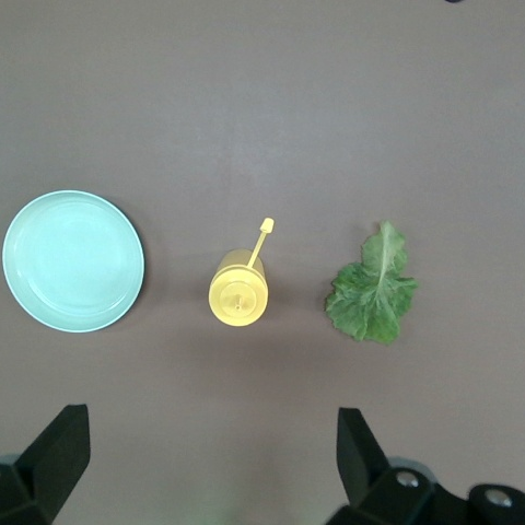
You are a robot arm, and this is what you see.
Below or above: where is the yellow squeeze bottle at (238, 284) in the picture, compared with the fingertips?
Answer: above
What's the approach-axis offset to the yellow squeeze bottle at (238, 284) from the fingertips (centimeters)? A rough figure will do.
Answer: 27 cm
